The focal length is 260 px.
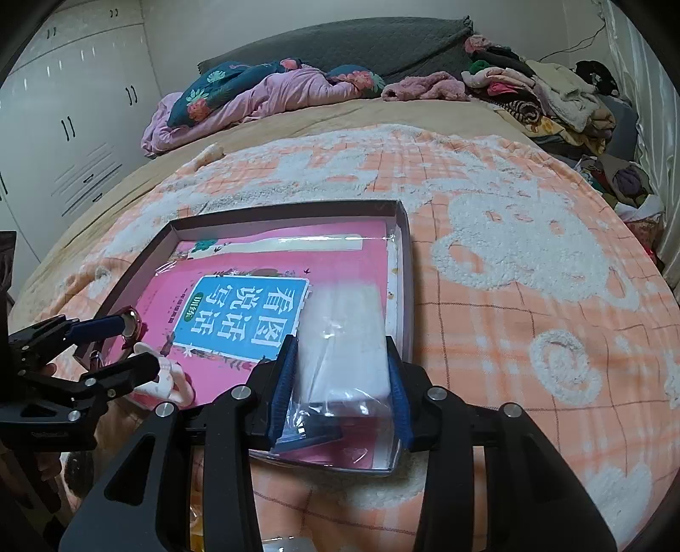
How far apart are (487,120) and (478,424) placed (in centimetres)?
92.9

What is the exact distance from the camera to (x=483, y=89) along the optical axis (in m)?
1.00

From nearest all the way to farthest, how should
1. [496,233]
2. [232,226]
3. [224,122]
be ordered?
[496,233]
[232,226]
[224,122]

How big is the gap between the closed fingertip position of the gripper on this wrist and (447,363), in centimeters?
7.7

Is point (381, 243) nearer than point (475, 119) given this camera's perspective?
Yes

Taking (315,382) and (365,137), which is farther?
(365,137)

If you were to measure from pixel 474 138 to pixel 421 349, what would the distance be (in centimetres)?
56.2

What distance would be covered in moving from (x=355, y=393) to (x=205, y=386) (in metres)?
0.14

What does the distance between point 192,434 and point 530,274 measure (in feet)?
0.87

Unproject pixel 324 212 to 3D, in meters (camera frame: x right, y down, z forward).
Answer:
(-0.013, -0.069, 0.266)

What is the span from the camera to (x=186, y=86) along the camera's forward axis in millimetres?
1712

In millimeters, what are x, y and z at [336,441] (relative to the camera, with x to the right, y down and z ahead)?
(-1, 85, 118)

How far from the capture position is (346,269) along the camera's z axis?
0.23 metres

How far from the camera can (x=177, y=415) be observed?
0.06 meters

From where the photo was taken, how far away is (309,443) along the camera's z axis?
0.11m

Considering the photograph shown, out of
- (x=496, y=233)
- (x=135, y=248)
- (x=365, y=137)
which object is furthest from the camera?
(x=365, y=137)

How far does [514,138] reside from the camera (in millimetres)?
507

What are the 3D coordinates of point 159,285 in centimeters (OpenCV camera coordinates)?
(-21.4, 0.8, 26.0)

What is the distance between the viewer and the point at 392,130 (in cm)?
53.3

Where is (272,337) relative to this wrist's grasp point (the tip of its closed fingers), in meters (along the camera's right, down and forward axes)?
(-0.051, 0.008, 0.062)

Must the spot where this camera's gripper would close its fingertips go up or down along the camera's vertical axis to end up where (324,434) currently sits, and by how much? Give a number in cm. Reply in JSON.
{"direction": "down", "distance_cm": 4.2}

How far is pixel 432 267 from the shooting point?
0.22 meters

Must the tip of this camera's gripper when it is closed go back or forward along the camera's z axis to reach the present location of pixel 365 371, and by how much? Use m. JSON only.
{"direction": "back", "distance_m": 0.033}

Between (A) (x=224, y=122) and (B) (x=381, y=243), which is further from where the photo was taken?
(A) (x=224, y=122)

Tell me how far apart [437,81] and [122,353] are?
5.084ft

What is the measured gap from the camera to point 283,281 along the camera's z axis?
230mm

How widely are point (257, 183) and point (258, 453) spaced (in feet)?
1.38
